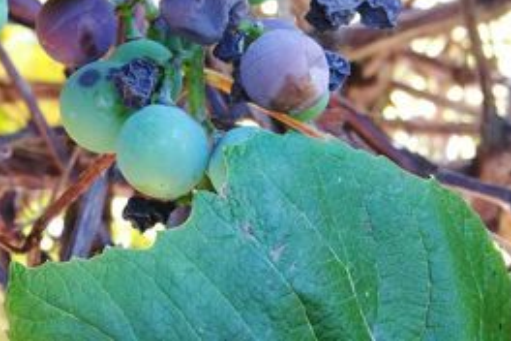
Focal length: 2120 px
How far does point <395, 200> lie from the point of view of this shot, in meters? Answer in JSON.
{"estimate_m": 0.279}
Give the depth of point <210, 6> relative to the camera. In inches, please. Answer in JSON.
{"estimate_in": 11.3}
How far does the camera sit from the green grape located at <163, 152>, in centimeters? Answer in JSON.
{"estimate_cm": 28.0}
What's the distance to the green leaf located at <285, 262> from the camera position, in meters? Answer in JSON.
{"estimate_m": 0.271}
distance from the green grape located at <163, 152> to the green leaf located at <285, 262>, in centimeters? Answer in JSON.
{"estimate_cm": 2.3}
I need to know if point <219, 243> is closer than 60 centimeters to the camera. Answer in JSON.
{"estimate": true}
